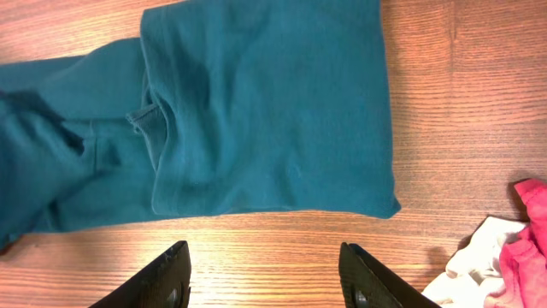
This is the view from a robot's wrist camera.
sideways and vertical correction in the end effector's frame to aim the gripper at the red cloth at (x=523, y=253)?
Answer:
right by 19.8 centimeters, then down by 9.1 centimeters
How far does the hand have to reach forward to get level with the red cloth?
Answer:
9.4 centimeters
